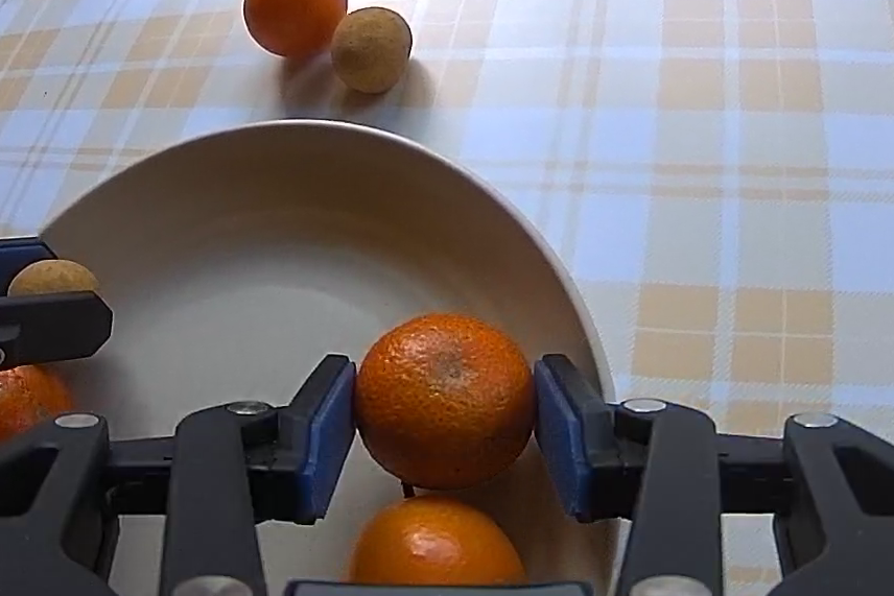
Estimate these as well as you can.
Does a 2 inches opening suffice to grasp the small brown fruit located at (372, 40) across its width? Reply YES or NO. -> YES
Between the beige plate located at (250, 252) and the small brown fruit located at (372, 40), what's the distance? Round it. -> approximately 3 inches
What distance is the beige plate located at (250, 252) from the camera at? Round it. -> approximately 9 inches
Which has more distance from the camera: the small brown fruit located at (372, 40) or the orange fruit located at (442, 398)? -> the small brown fruit
